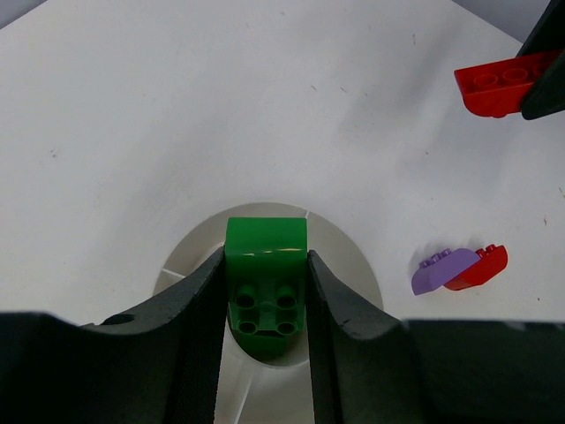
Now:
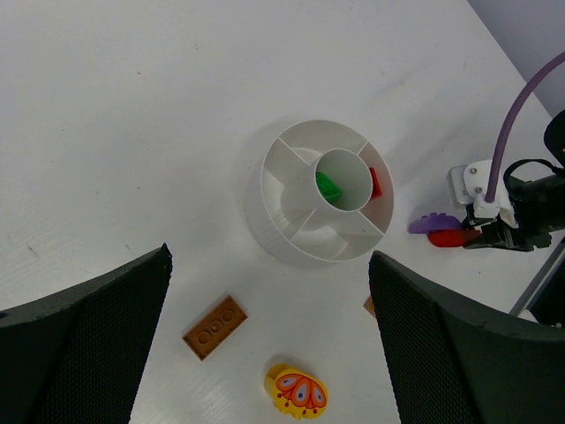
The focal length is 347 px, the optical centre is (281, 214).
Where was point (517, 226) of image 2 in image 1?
moved
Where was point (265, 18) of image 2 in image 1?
[137, 79]
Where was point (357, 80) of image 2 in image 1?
[283, 110]
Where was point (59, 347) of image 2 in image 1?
on the gripper
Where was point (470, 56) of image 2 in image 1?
[416, 24]
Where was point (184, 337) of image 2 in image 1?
out of view
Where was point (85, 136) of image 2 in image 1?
out of view
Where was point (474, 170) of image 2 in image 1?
moved
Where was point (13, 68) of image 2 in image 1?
out of view
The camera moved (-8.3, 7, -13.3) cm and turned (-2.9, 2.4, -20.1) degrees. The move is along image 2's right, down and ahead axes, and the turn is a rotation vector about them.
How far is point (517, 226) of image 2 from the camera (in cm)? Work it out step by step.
Match in image 1: it moved, so can't triangulate
Estimated depth ~ 35.5 cm
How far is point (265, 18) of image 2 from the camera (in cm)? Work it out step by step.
Match in image 1: (137, 79)
Lens distortion: small
With the camera's turn undone = (137, 79) rotated by (2.9, -2.4, 20.1) degrees = (177, 10)
Disparity in x = 177 - 265 = -88 px
Pixels from centre = 177 - 281 = -104 px
Depth = (focal length * move right - pixels from centre * move ahead) / disparity = (347 * (-8.3) - (-104) * (-13.3)) / (-88) = (-2880.1 - 1383.2) / (-88) = -4263.3 / (-88) = 48.4 cm
